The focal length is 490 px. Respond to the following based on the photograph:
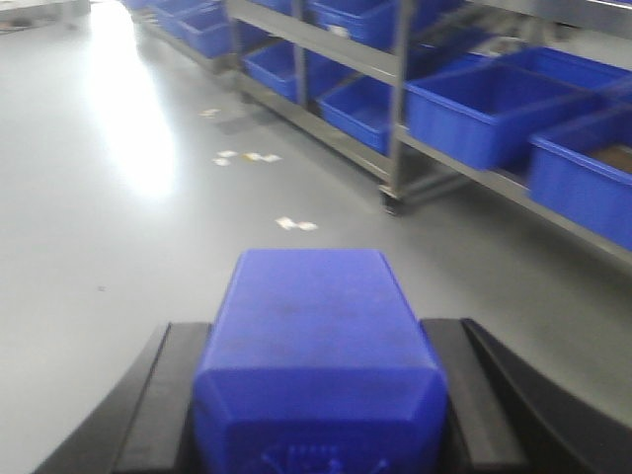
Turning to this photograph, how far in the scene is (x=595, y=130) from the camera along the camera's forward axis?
1.33m

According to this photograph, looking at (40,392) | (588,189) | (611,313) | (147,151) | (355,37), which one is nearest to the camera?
(588,189)

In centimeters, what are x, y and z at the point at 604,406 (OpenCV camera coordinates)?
(70.6, 45.2, 119.2)

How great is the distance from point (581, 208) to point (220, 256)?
1.11m

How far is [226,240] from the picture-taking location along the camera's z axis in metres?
1.78

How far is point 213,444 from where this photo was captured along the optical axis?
0.08m

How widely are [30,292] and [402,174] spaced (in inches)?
52.62

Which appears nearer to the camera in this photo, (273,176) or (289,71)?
(273,176)

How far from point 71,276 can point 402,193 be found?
1.21 metres

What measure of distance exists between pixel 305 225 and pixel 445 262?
52.5cm

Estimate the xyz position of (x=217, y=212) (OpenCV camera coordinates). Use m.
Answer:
(-0.377, -0.030, 1.919)

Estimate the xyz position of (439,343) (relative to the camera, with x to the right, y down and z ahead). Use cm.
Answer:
(2.7, 2.7, 10.6)

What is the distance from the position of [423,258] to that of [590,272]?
1.715ft

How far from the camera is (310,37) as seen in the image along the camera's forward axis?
203.1cm

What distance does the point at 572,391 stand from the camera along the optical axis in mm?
1232

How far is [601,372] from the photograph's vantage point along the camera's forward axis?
1.27 metres

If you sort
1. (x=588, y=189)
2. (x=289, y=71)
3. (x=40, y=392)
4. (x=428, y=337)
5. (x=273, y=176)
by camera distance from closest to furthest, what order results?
1. (x=428, y=337)
2. (x=588, y=189)
3. (x=40, y=392)
4. (x=273, y=176)
5. (x=289, y=71)

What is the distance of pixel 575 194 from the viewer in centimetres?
118.4

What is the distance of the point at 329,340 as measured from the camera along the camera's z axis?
97 millimetres

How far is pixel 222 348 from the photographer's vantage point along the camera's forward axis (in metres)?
0.09

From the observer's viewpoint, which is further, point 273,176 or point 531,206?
point 273,176

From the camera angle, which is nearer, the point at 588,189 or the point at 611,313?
the point at 588,189

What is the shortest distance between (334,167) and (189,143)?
2.496 ft
